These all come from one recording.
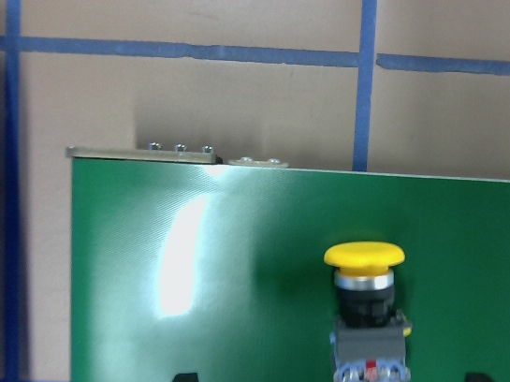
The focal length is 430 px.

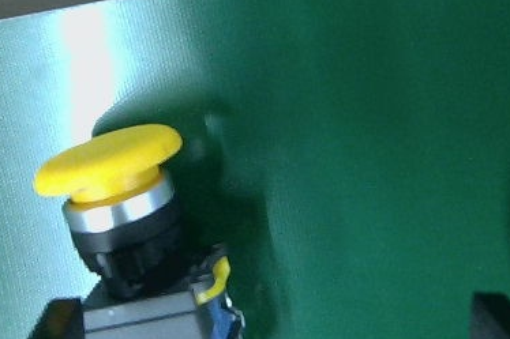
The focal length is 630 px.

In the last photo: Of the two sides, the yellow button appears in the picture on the left.
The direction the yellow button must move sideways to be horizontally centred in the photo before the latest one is left.
